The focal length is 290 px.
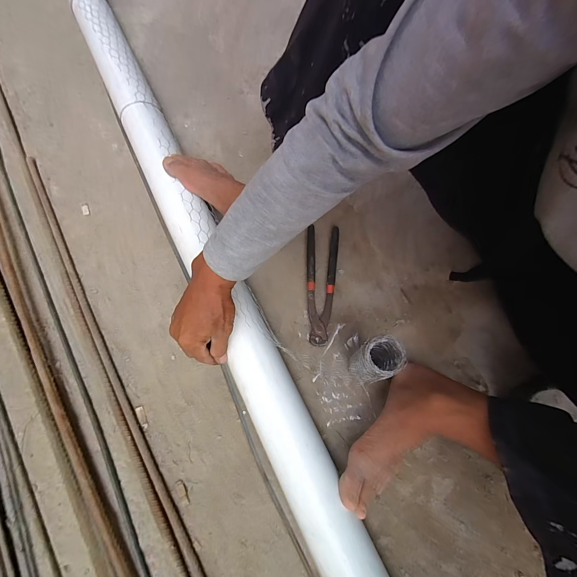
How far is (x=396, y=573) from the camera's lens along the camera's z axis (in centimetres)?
39.4

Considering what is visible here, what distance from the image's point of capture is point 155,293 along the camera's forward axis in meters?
0.497

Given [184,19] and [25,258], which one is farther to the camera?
[184,19]

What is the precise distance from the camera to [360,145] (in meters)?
0.241

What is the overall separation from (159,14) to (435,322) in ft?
3.160

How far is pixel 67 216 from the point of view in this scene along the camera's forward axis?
20.88 inches

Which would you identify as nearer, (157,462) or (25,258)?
(157,462)

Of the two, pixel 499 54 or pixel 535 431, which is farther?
pixel 535 431

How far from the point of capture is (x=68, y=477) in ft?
1.284

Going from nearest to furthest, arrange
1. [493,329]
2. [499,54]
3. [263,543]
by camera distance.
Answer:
[499,54] < [263,543] < [493,329]

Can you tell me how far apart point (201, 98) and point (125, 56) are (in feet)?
0.497

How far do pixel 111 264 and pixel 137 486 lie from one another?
354 mm

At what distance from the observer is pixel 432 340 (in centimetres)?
49.1

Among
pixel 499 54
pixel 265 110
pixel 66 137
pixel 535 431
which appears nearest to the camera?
pixel 499 54

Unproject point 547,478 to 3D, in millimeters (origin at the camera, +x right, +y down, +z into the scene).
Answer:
(242, 177, 268)

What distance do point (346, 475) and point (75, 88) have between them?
909 millimetres

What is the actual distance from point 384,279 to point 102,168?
59.2 centimetres

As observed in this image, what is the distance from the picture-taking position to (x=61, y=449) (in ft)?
1.313

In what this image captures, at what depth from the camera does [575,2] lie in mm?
126

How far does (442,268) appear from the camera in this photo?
1.695 feet

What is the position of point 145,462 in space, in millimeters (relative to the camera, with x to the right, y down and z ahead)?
(-205, 250, 412)

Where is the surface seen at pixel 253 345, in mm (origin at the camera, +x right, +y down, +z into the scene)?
(-50, 81, 407)

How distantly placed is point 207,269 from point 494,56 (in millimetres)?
286
